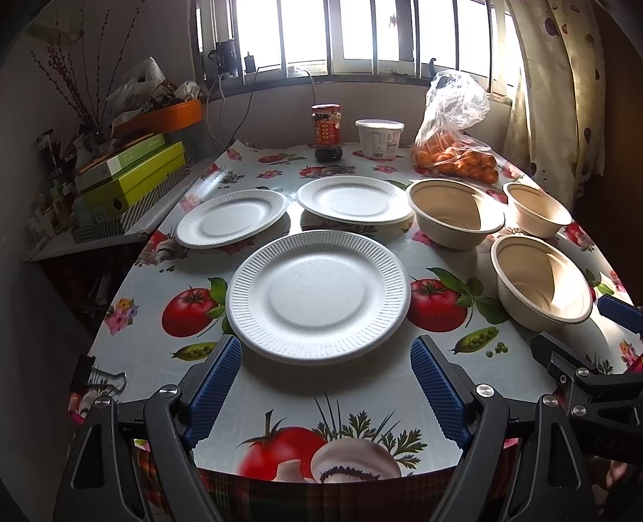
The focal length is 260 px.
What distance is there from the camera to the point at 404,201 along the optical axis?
0.37 meters

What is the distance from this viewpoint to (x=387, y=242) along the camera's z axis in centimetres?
30.6

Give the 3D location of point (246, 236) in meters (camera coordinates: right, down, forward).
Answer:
(-0.091, -0.030, 0.302)

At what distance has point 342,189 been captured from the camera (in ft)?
1.36

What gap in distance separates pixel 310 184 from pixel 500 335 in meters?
0.35

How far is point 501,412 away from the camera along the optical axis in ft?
0.18

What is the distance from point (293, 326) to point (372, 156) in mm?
497

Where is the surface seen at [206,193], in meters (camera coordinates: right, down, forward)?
(-0.230, -0.138, 0.464)

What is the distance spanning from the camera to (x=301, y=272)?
10.66 inches

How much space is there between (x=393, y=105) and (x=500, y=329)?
2.430 ft

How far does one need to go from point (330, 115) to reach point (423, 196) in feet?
1.04

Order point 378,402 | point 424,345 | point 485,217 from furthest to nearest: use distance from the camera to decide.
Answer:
point 485,217 → point 378,402 → point 424,345

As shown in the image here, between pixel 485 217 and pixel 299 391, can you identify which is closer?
pixel 299 391

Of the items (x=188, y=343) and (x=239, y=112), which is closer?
(x=188, y=343)

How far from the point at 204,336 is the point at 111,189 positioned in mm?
430

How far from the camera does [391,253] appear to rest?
0.880 ft

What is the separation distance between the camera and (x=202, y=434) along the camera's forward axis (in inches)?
2.50

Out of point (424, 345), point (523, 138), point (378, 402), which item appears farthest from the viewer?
point (523, 138)

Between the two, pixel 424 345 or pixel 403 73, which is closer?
pixel 424 345

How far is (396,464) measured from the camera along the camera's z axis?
118 millimetres

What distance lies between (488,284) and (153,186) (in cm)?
66.0

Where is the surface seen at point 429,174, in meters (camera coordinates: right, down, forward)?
(0.229, -0.187, 0.492)

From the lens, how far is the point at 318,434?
0.14 metres
